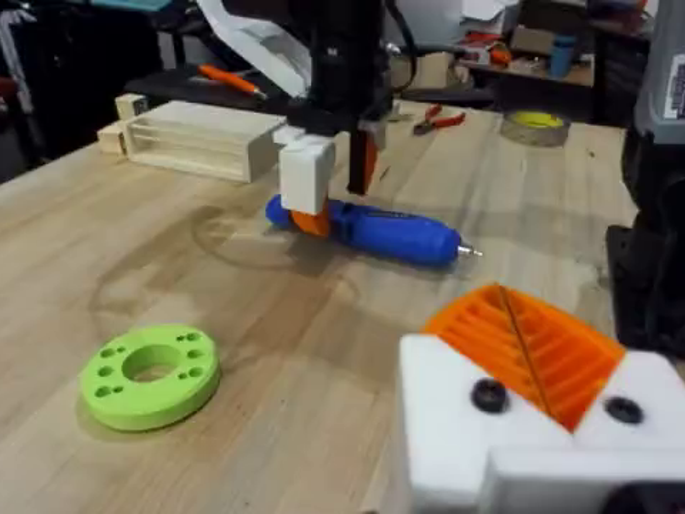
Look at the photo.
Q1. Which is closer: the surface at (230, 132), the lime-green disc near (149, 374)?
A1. I'd say the lime-green disc near (149, 374).

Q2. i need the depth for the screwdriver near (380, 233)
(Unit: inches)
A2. Around 19.5 inches.

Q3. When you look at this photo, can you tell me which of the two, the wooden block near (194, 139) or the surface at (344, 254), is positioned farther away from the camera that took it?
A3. The wooden block near (194, 139) is farther.

